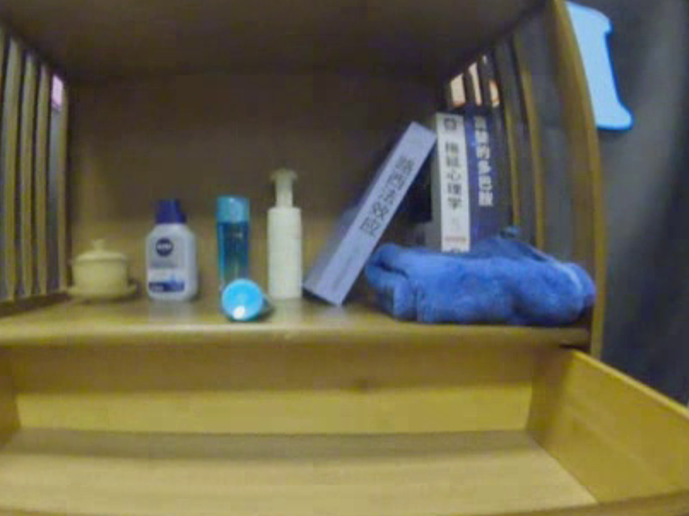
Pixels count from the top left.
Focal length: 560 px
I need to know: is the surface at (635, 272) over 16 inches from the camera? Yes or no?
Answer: Yes
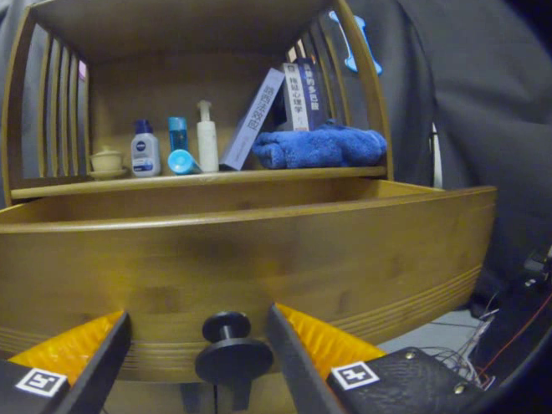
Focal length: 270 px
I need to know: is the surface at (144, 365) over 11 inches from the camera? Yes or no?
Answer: No
